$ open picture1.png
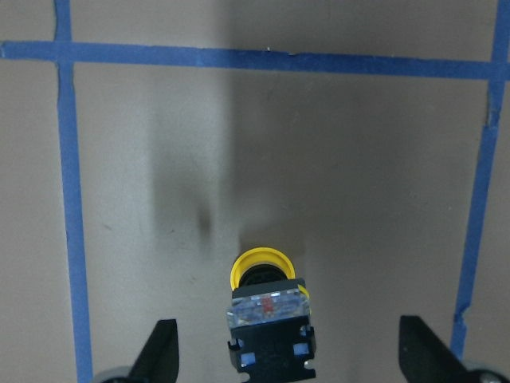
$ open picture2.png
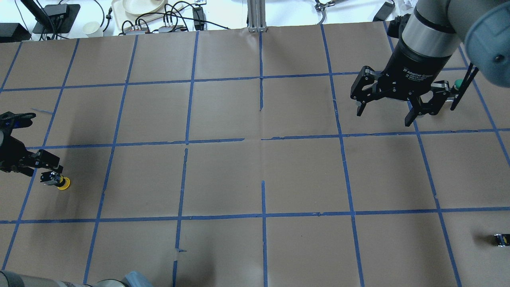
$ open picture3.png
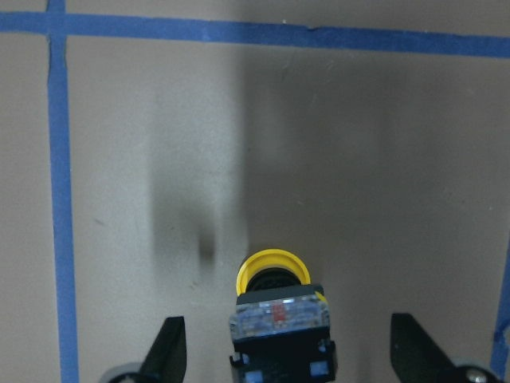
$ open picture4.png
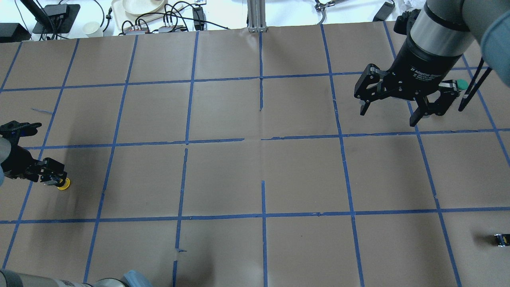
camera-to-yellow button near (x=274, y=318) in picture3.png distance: 133 mm.
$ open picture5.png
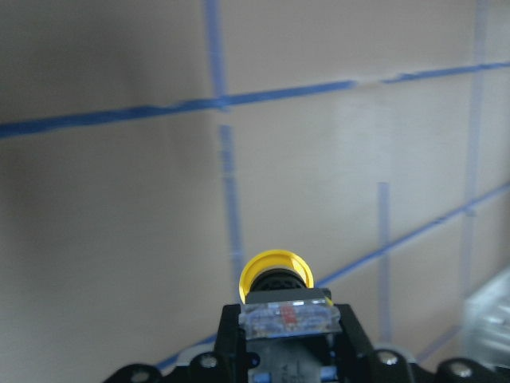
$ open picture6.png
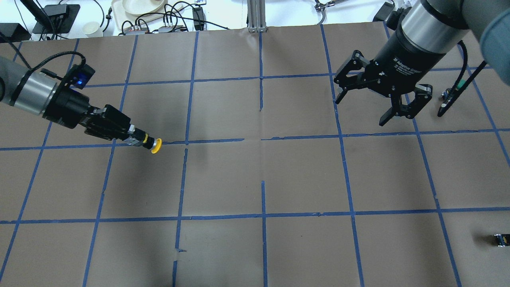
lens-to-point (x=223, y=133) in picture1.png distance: 211 mm.
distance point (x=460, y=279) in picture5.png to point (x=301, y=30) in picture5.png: 534 mm.
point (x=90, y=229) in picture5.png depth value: 300 mm.
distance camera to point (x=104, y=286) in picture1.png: 226 mm.
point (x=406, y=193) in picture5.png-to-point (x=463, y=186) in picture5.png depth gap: 88 mm.
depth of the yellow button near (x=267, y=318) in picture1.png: 155 mm.
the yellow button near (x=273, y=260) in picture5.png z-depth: 193 mm.
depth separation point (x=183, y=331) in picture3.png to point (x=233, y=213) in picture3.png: 60 mm.
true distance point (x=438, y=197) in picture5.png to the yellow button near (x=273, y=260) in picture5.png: 478 mm.
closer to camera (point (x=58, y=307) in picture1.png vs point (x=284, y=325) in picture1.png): Point (x=284, y=325) in picture1.png.
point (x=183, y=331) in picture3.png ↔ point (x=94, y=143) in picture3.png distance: 107 mm.
